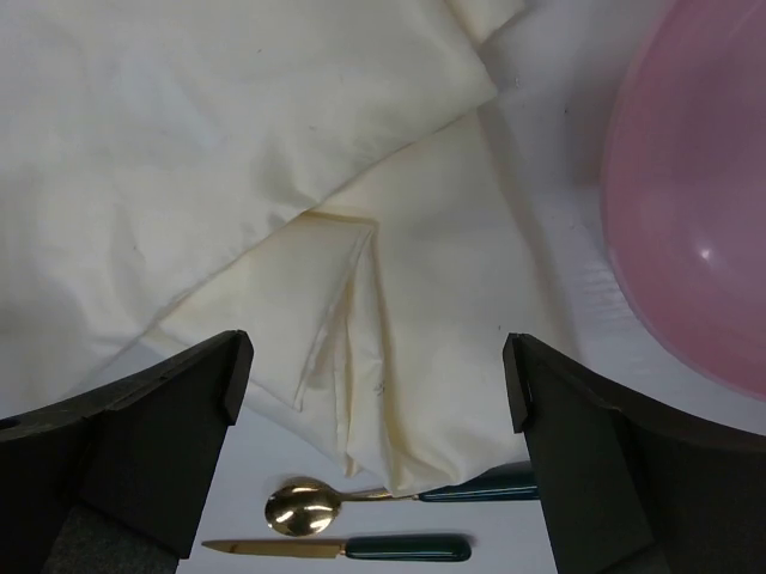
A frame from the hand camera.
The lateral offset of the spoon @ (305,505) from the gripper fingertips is 0.05 metres to the left.
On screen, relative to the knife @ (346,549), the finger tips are higher.
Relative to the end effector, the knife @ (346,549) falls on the left.
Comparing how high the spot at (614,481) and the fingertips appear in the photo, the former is lower.
